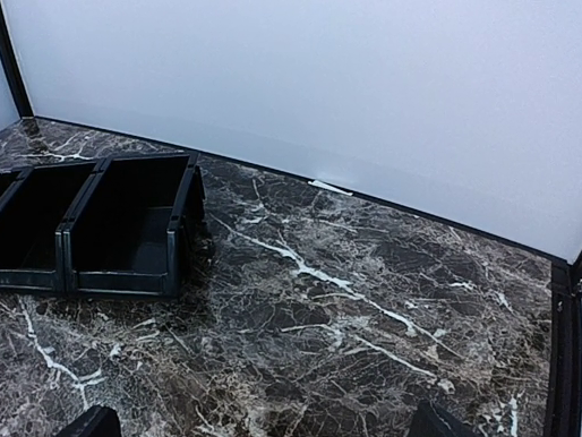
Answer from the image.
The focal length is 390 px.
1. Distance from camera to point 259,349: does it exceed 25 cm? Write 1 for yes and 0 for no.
1
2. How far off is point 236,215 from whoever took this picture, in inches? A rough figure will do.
The depth is 19 in.
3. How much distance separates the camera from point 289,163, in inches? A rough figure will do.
That's 22 in.
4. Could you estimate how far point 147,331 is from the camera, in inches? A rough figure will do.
It's about 14 in away.
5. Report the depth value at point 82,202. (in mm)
Point 82,202 sits about 368 mm away.
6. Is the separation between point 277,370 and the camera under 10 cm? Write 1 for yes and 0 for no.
0
